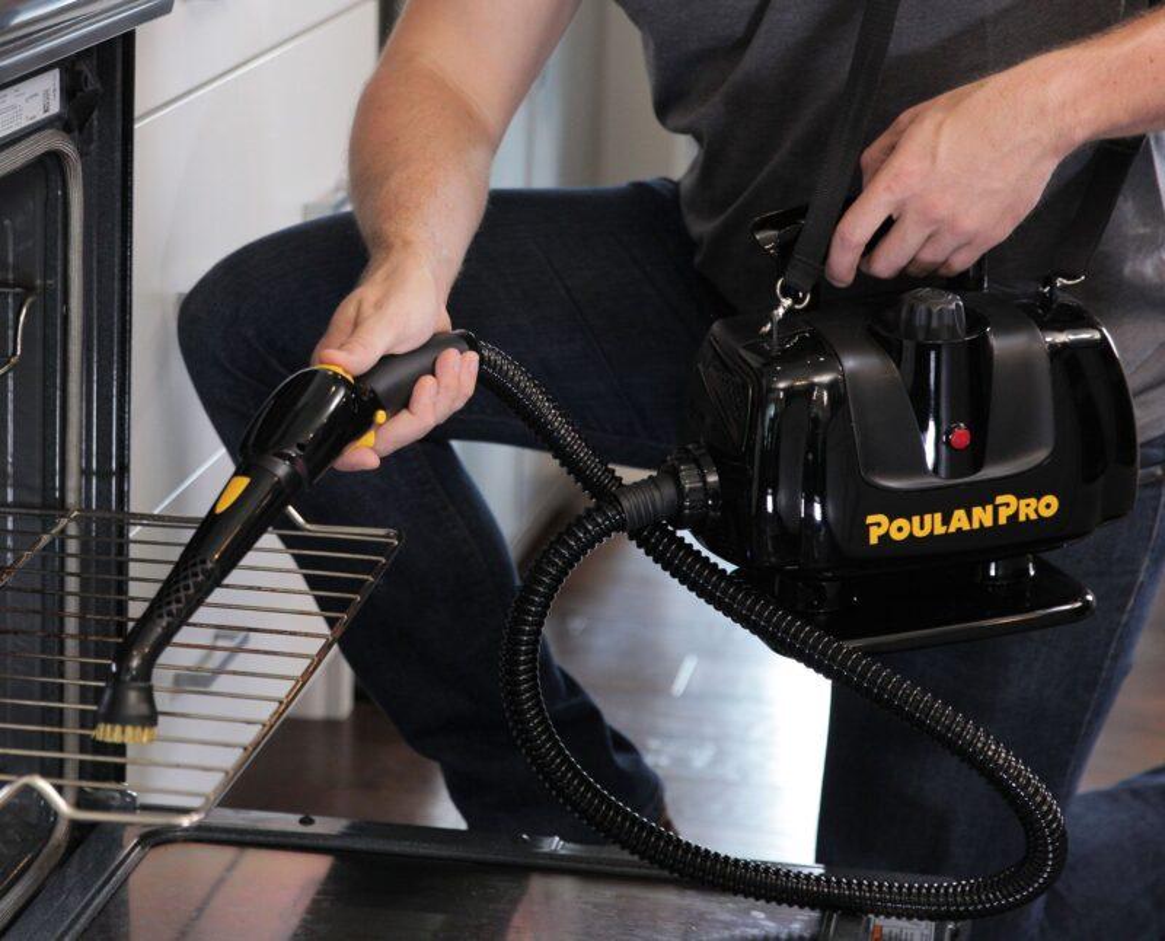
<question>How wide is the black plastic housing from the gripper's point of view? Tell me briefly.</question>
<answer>0.3 metres or so.</answer>
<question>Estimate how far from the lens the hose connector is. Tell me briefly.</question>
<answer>1.7 metres.</answer>
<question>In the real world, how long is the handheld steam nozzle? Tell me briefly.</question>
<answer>About 0.3 metres.</answer>
